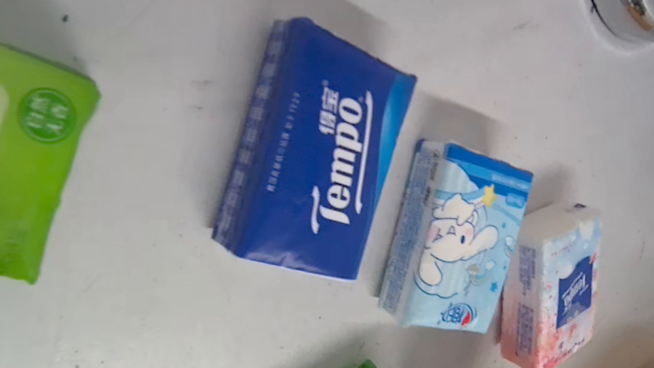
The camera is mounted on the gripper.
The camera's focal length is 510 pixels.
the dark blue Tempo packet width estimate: 0.053 meters.
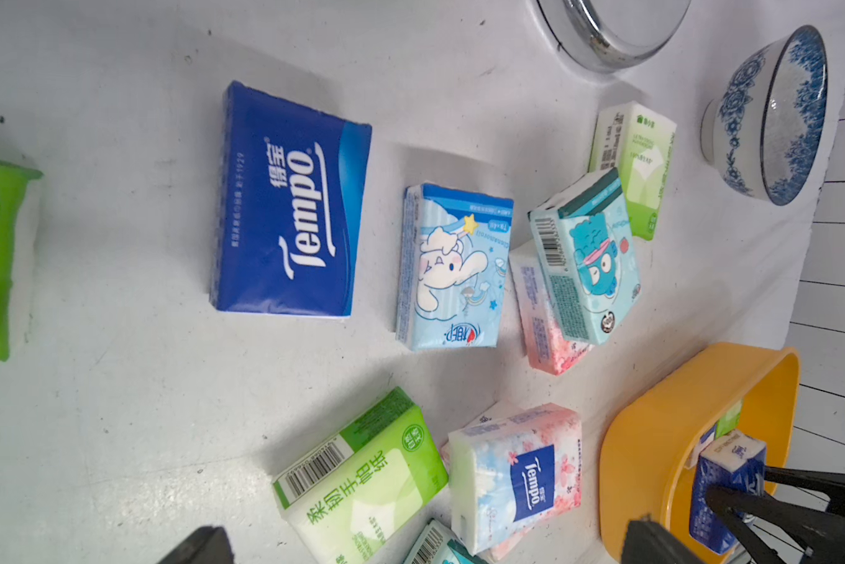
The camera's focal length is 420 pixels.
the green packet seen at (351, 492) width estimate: 0.071 meters.
